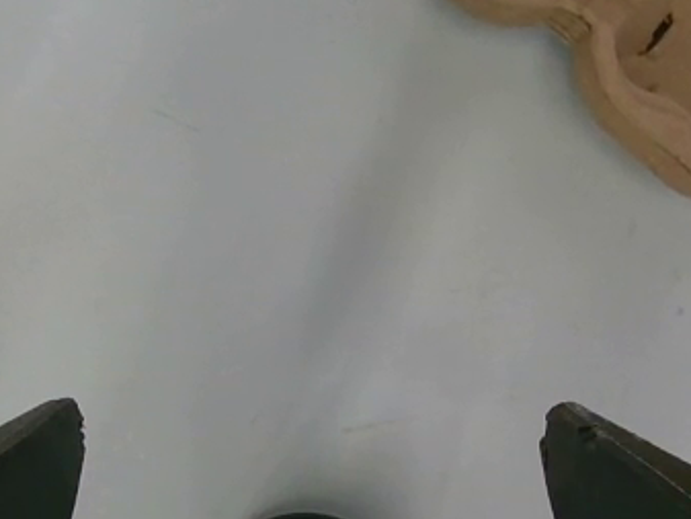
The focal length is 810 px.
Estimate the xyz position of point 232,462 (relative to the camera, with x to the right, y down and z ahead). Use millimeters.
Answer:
(-49, 89, 342)

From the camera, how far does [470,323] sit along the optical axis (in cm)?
35.2

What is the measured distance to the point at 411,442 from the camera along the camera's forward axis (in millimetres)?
347

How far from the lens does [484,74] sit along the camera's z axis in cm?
36.1

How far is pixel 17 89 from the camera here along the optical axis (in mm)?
351

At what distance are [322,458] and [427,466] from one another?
0.150 ft

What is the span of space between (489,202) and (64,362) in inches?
7.79

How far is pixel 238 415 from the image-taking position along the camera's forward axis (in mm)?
344

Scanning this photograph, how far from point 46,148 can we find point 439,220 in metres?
0.174

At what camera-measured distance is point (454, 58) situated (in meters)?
0.361

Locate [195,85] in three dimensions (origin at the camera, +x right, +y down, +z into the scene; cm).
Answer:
(-6.5, -7.5, 35.5)

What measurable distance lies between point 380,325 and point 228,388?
0.072 m

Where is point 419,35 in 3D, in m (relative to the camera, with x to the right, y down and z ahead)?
(0.032, -0.097, 0.361)

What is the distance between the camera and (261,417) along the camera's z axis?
0.344m

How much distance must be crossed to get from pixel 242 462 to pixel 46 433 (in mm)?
223

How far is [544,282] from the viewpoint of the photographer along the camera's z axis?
1.164ft

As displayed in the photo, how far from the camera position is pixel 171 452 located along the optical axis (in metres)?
0.341

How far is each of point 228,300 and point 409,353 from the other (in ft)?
0.269
